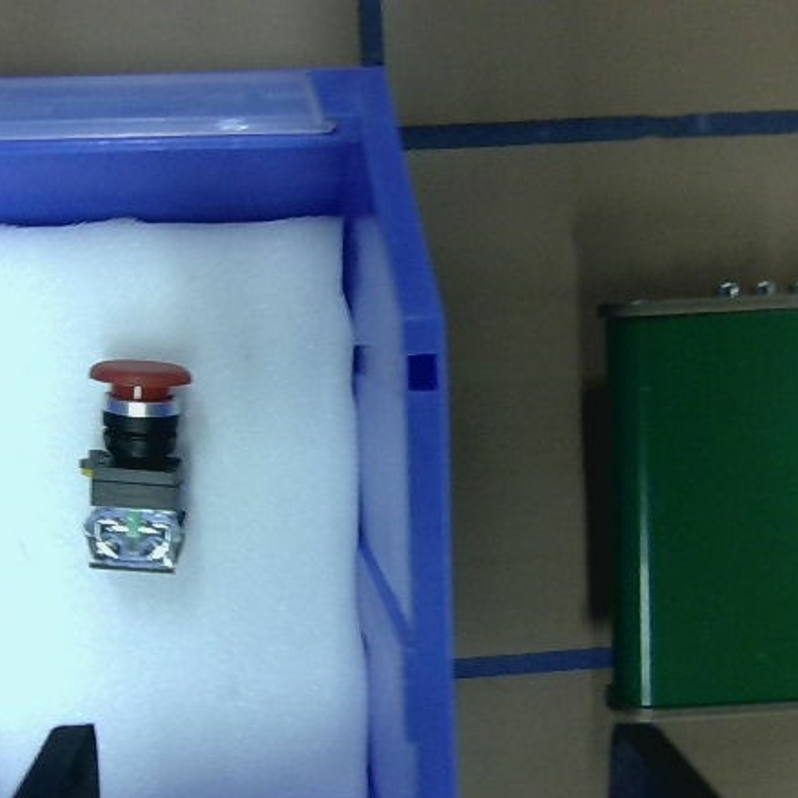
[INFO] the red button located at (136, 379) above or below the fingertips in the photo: above
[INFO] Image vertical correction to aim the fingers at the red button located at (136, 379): up
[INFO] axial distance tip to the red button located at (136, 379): 15.4 centimeters
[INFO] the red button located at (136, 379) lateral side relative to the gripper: left
